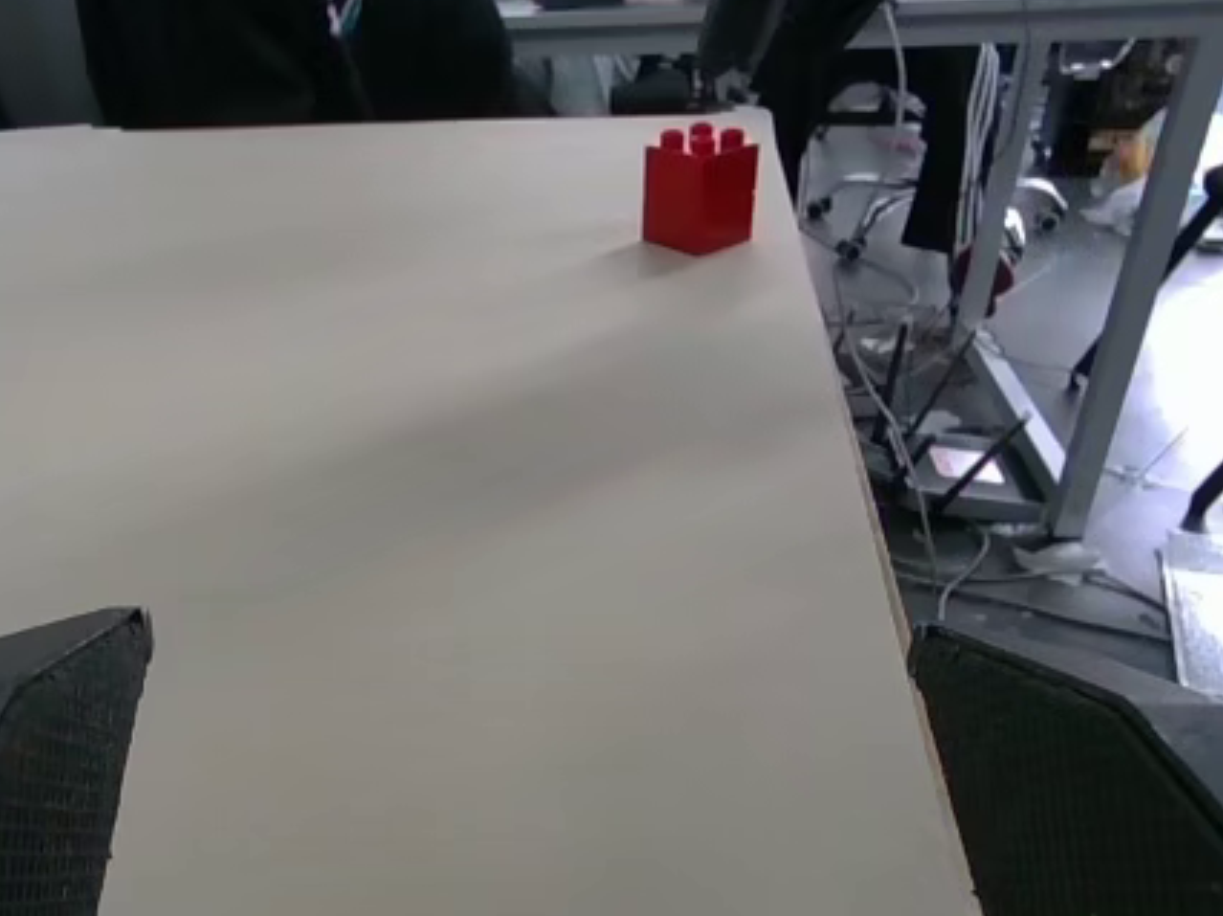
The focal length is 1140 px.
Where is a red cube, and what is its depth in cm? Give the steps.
Position in the image: (699, 188)
Opposite edges: (700, 122), (700, 254)
Apparent span = 254 - 122 = 132 px
Actual span ≈ 5.1 cm
Depth = focal length × actual span / apparent span = 1140 × 5.1 / 132 = 44.0 cm
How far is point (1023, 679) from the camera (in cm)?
8.5
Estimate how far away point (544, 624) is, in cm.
24.5
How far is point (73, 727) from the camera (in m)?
0.08
